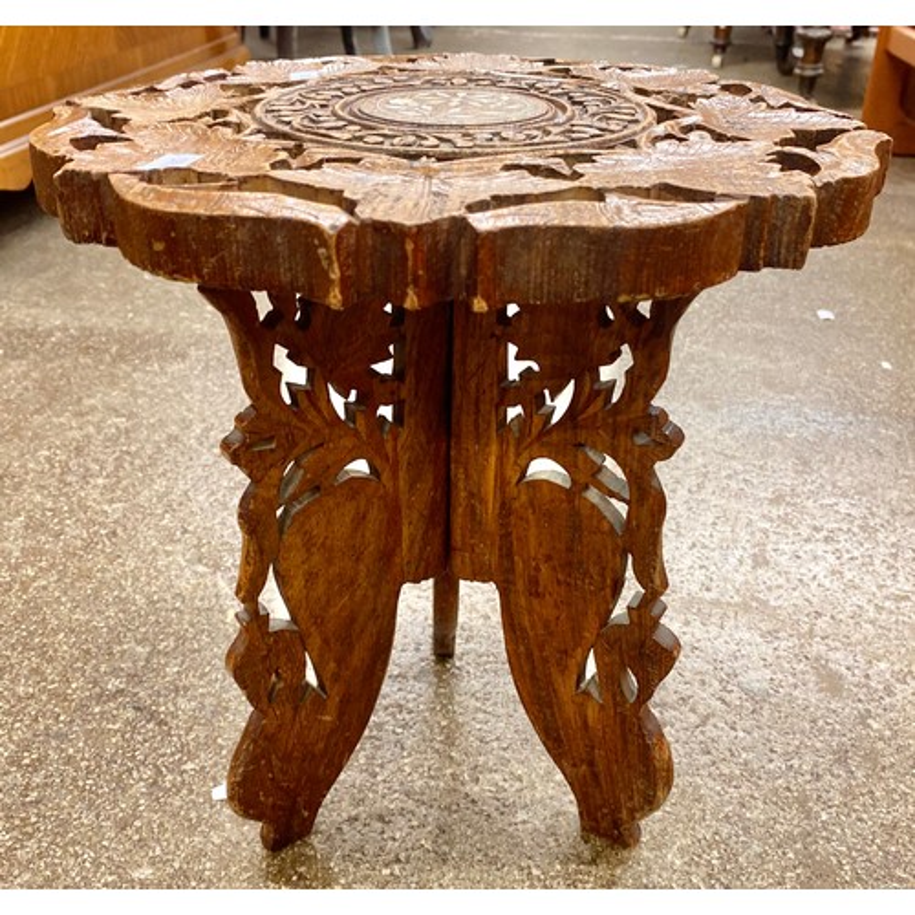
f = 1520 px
Work out how far point (x=687, y=189) is from the camera's viewpoint. Use centimeters.
64.4 centimeters
Between point (x=275, y=447) and point (x=870, y=527), which is further from where the shot was taken?
point (x=870, y=527)
Say whether the central carved medallion at pixel (x=456, y=114) sits closer to the lens than point (x=474, y=723) does. (yes/no)
yes
Could you estimate how far the carved wooden leg at pixel (x=328, y=531) is from the camera? Use centimeters.
73.7 centimeters
How far is the carved wooden leg at pixel (x=328, y=531) away from the central carved medallion at pixel (x=456, y=114)? Use centimeters.
22.4 centimeters
